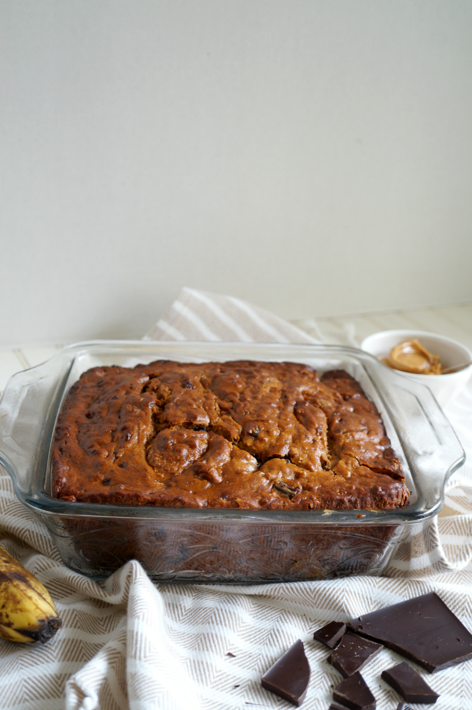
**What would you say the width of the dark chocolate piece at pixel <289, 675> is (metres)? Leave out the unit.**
0.021

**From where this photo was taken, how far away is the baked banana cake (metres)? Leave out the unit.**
0.521

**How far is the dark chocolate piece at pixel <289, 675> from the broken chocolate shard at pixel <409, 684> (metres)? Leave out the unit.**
0.059

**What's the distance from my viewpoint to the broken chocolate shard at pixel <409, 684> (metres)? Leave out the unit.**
0.445

